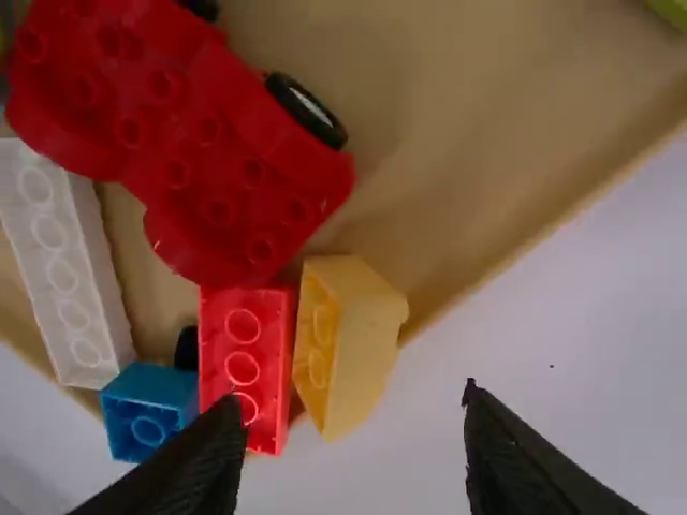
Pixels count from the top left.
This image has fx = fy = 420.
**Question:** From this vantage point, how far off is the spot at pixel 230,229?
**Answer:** about 120 millimeters

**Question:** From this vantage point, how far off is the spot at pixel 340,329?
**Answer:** about 113 millimeters

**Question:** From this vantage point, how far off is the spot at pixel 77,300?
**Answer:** about 150 millimeters

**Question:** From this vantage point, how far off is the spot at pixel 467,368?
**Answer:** about 154 millimeters

